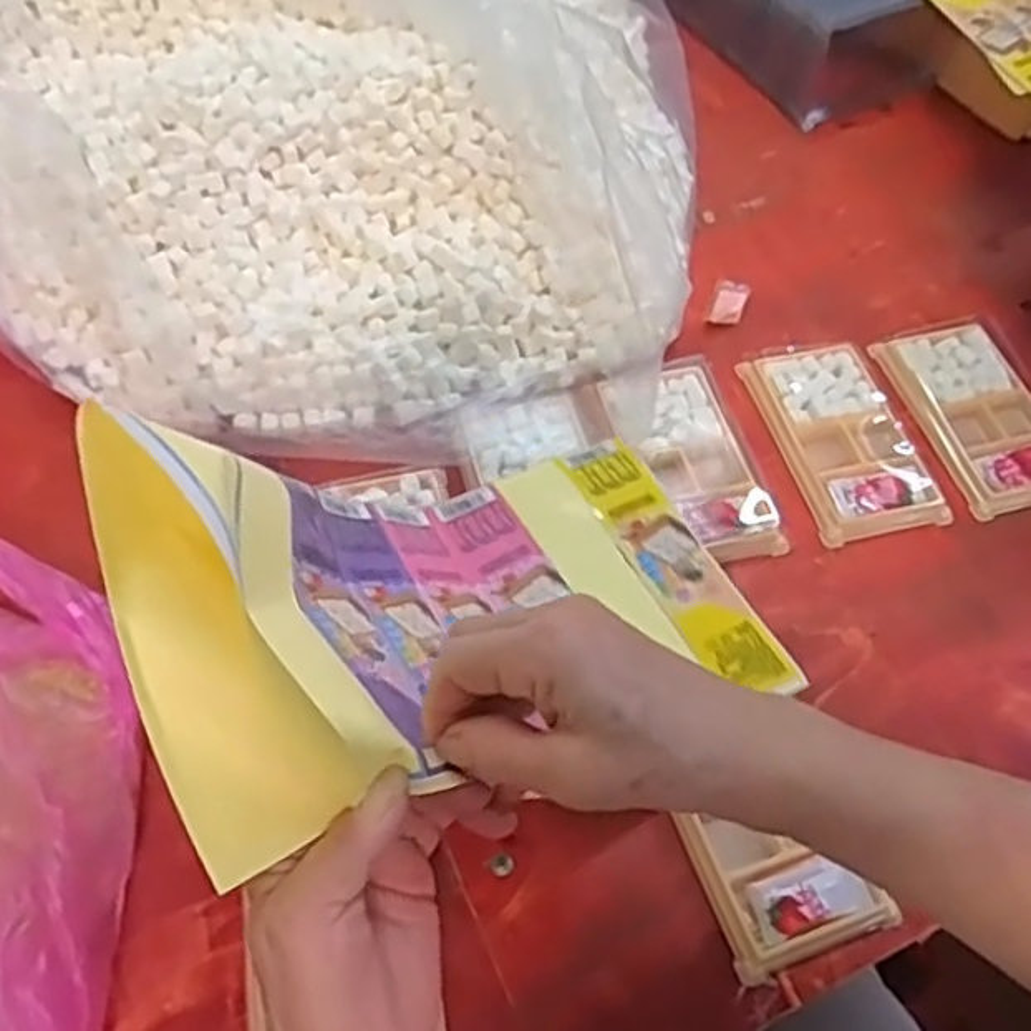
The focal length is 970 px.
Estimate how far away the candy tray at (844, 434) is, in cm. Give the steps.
Endpoints: (797, 349), (890, 533)
Real size ~ 12.5 cm
Apparent size = sqrt((890 - 797)**2 + (533 - 349)**2) = 206 px
Distance = focal length * real size / apparent size = 970 * 12.5 / 206 = 58.9 cm
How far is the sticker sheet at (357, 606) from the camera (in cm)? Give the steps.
Endpoints: (127, 674), (806, 678)
Real size ~ 29.7 cm
Apparent size = sqrt((806 - 127)**2 + (678 - 674)**2) = 679 px
Distance = focal length * real size / apparent size = 970 * 29.7 / 679 = 42.4 cm
